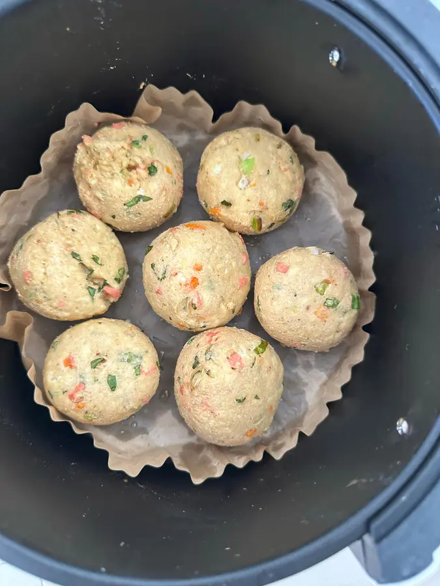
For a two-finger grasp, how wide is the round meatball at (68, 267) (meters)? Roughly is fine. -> Somewhere near 0.05 m.
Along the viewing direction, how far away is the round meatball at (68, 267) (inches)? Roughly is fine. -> Roughly 11 in from the viewpoint.
